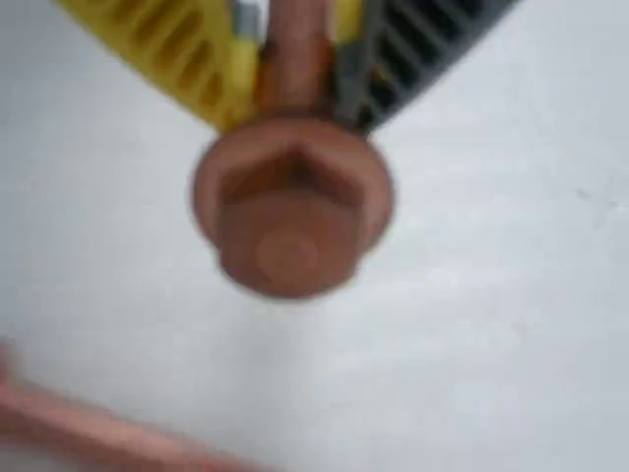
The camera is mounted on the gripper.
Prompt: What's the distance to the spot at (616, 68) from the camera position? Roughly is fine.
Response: Around 0.16m.

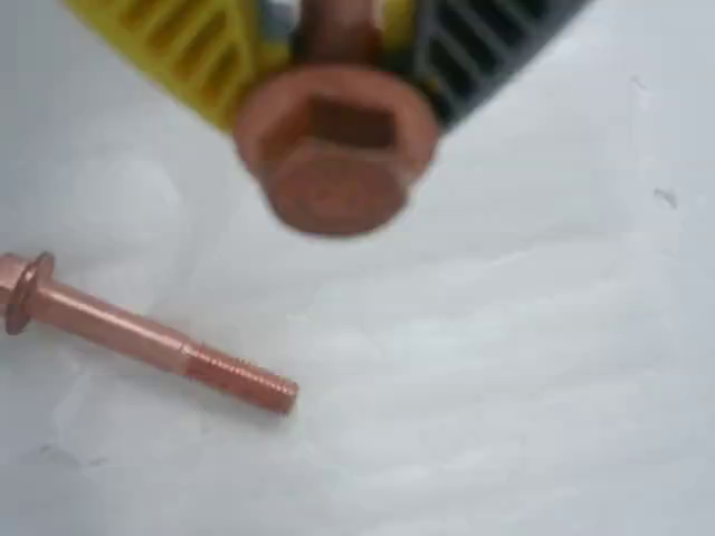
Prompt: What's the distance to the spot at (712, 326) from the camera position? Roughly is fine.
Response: Around 0.23m.

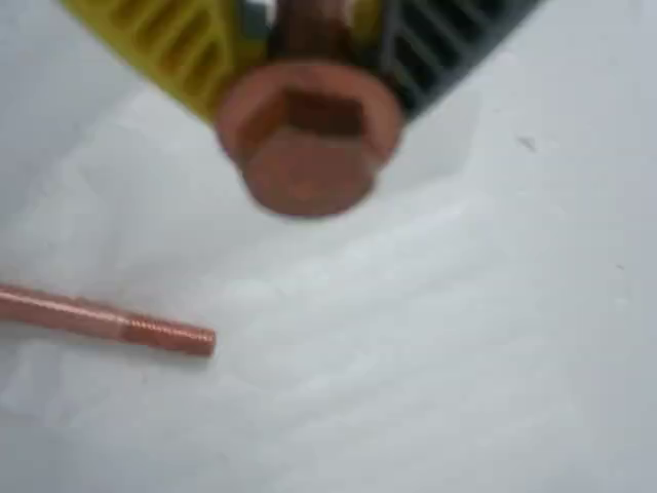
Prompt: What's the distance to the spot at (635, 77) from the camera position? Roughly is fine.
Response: Around 0.24m.

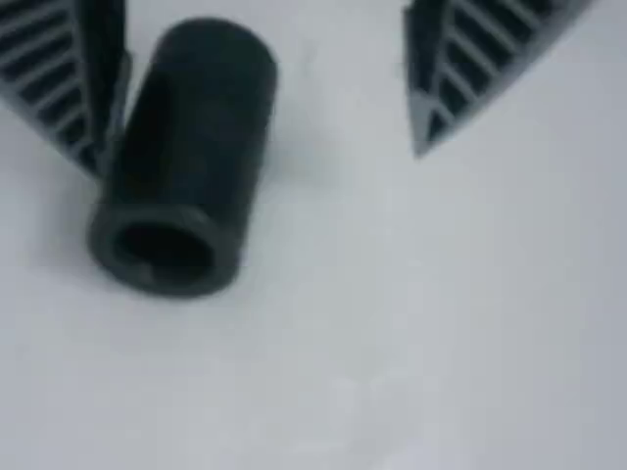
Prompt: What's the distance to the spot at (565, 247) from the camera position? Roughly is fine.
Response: Around 0.14m.

